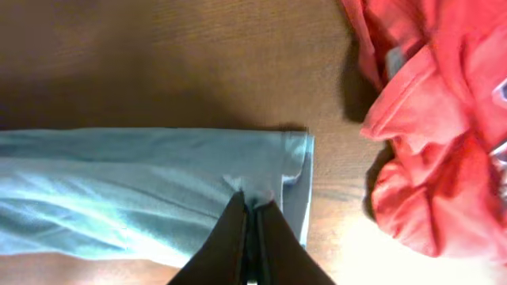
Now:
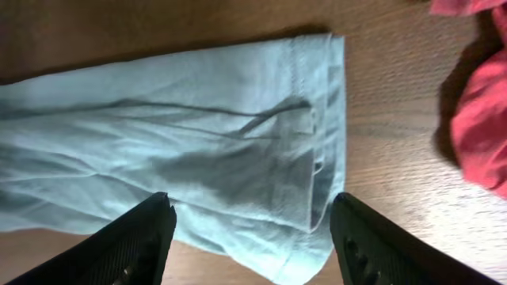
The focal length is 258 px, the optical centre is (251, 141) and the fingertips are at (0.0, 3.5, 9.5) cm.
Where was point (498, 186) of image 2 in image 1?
[396, 235]
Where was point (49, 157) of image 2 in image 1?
[91, 193]
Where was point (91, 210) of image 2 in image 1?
[108, 237]
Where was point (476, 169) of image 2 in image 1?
[385, 225]
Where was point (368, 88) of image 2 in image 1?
[326, 167]
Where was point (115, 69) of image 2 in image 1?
[163, 133]
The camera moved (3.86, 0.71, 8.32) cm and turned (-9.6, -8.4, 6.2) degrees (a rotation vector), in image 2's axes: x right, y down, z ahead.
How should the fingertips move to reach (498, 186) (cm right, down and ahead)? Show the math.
Match in image 1: (396, 235)
Lens distortion: small
With the camera's turn undone = (396, 235) rotated by (9.6, 8.4, -6.2) degrees = (451, 176)
Disparity in x = 451 - 498 = -47 px
Pixels from centre = 451 - 251 = 200 px
Depth = (focal length × move right - pixels from centre × move ahead) / disparity = (258 × 3.86 - 200 × 8.32) / (-47) = (995.88 - 1664) / (-47) = -668.12 / (-47) = 14.2 cm
Right of the camera ≈ 13.8 cm
Down from the camera ≈ 2.5 cm
Offset = (right, down, depth) - fingertips = (13.8, 2.5, 14.2) - (0.0, 3.5, 9.5) = (13.8, -1.0, 4.7) cm
Between the fingers? no
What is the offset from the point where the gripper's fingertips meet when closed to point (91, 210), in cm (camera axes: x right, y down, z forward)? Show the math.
Match in image 1: (108, 237)
Lens distortion: small
With the camera's turn undone = (108, 237) rotated by (9.6, 8.4, -6.2) degrees = (167, 197)
Disparity in x = 167 - 91 = 76 px
Pixels from centre = 167 - 251 = -84 px
Depth = (focal length × move right - pixels from centre × move ahead) / disparity = (258 × 3.86 - (-84) × 8.32) / 76 = (995.88 - (-698.88)) / 76 = 1694.76 / 76 = 22.3 cm
Right of the camera = (x - centre x) × depth / focal length = (91 - 251) × 22.3 / 258 = -13.8 cm
Down from the camera = (y - centre y) × depth / focal length = (210 - 141) × 22.3 / 258 = 6.0 cm
Offset = (right, down, depth) - fingertips = (-13.8, 6.0, 22.3) - (0.0, 3.5, 9.5) = (-13.8, 2.5, 12.8) cm
Between the fingers? no
